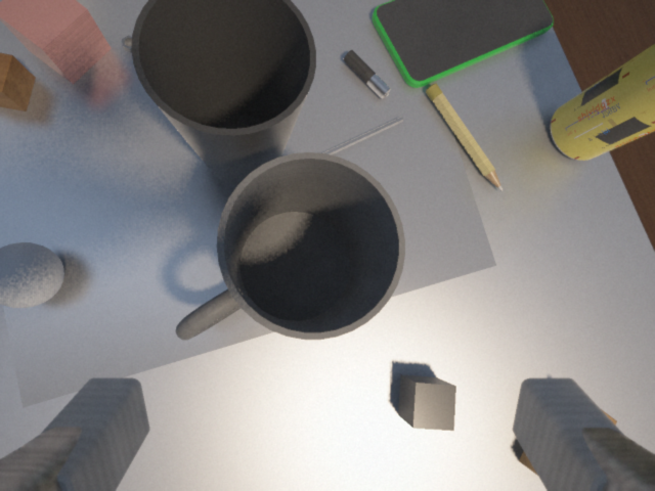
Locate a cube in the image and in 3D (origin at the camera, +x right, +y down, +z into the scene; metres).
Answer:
(56, 34), at (-0.169, -0.132, 0.236)

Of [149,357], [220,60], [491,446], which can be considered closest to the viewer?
[220,60]

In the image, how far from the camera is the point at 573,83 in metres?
0.343

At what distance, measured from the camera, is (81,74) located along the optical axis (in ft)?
0.890

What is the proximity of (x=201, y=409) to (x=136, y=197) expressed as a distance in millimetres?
153

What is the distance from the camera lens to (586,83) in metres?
1.093

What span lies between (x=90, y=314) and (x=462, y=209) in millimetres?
282

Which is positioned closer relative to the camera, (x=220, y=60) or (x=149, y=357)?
(x=220, y=60)

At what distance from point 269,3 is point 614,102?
0.806 ft

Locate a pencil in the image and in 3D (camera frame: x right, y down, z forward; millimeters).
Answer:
[463,134], at (110, -90, 306)

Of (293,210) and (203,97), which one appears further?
(293,210)

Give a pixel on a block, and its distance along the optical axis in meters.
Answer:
(427, 402), 0.250 meters

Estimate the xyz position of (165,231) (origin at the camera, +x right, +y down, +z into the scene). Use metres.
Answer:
(-0.114, -0.010, 0.267)

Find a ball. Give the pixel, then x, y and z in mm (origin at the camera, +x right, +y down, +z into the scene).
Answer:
(29, 274), at (-171, 17, 216)

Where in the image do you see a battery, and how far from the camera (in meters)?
(366,74), 0.299 meters

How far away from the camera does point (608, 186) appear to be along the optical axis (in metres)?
0.332

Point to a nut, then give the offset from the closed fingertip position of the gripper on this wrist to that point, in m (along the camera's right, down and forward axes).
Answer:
[126, 42], offset (-0.149, -0.181, 0.206)

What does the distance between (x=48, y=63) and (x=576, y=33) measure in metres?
1.353

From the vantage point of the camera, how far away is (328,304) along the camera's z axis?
0.897 ft

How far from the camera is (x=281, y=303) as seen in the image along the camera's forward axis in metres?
0.268

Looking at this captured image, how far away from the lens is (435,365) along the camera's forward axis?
28.4 centimetres

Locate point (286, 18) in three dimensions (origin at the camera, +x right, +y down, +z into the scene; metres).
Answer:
(-0.021, -0.113, 0.188)

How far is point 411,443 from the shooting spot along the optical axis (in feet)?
0.895
